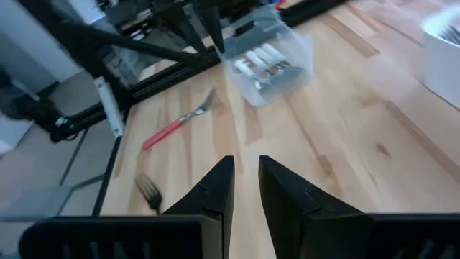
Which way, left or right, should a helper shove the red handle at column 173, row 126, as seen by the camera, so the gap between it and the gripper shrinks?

right

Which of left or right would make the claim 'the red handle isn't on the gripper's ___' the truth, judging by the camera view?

right

